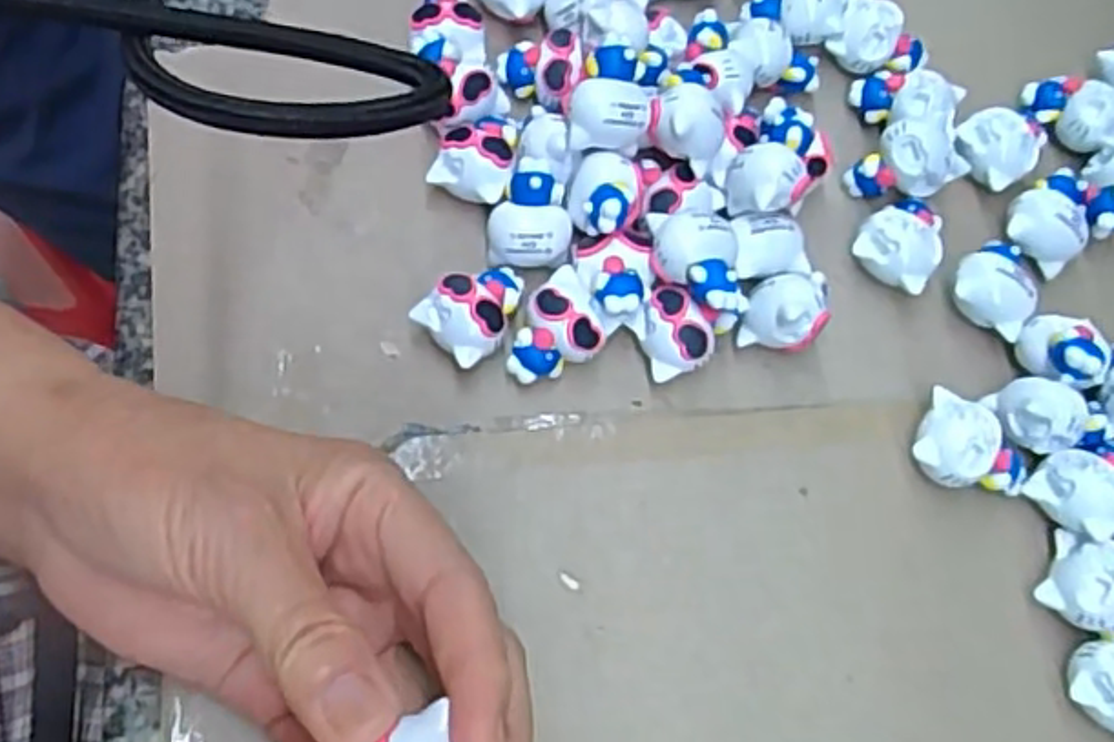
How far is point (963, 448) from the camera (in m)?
0.291
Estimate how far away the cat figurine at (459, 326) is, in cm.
30.7
